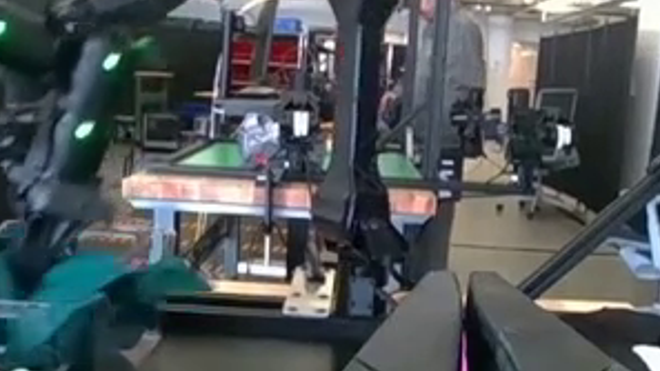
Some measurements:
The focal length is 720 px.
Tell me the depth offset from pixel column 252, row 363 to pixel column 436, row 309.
-23.4 inches

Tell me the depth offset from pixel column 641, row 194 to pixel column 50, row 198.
-8.3 inches

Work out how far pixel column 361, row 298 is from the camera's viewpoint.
30.1 inches

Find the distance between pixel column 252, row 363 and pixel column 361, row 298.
5.6 inches

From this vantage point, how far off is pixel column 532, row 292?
30.4 inches

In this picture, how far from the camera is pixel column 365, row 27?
27.8 inches

